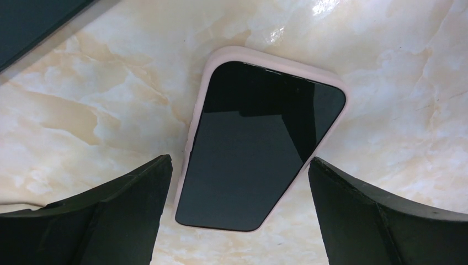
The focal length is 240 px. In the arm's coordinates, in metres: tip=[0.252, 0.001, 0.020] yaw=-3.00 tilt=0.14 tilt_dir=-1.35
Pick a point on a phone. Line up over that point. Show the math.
Phone: pixel (260, 137)
Going straight down, the gripper lands at: (237, 163)
Gap right in the image ~ 0.012 m
Gap up in the image ~ 0.021 m
Image right, in the arm's axes = (cos(yaw), sin(yaw)) = (cos(-3.00), sin(-3.00)) = (-0.990, -0.141)
Image up, in the arm's axes = (-sin(yaw), cos(yaw)) = (0.141, -0.990)
Move = gap right * image right + gap up * image up = 0.012 * (-0.990, -0.141) + 0.021 * (0.141, -0.990) = (-0.009, -0.022) m
Target = tip + move = (0.252, 0.001) + (-0.009, -0.022) = (0.243, -0.021) m
Distance to move = sqrt((-0.009)**2 + (-0.022)**2) = 0.024 m
Lined up to begin with (within 0.02 m)? 0.024 >= 0.02, so no
